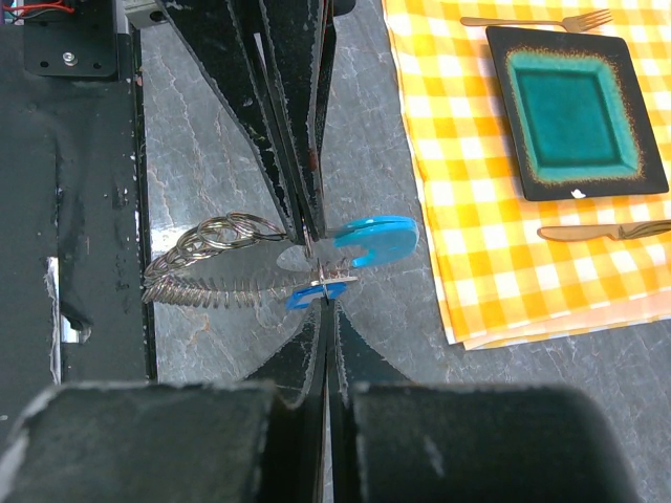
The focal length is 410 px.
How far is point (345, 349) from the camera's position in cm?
9.8

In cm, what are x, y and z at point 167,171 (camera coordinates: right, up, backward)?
(-14.6, 7.1, -35.8)

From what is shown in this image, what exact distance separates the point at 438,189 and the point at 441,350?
0.522 ft

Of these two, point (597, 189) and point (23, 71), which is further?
point (597, 189)

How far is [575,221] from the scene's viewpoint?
1.485 ft

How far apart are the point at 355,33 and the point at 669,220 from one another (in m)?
0.43

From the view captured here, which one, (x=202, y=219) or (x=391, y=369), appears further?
(x=202, y=219)

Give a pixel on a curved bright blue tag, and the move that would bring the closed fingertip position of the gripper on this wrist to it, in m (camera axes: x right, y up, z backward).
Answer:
(372, 239), offset (0.017, 0.026, -0.012)

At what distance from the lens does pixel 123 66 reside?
1.209 ft

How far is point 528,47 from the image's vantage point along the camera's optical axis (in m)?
0.47

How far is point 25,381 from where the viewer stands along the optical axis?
29.6cm

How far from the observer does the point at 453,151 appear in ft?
1.41

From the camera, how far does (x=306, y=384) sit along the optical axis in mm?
78

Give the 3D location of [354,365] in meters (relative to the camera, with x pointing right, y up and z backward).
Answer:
(0.005, -0.024, -0.089)

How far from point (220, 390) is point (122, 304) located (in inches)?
13.12

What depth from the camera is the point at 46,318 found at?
12.12 inches

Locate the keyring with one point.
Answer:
(196, 243)

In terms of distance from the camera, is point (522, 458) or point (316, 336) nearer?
point (522, 458)

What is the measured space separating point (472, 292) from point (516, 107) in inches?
8.62
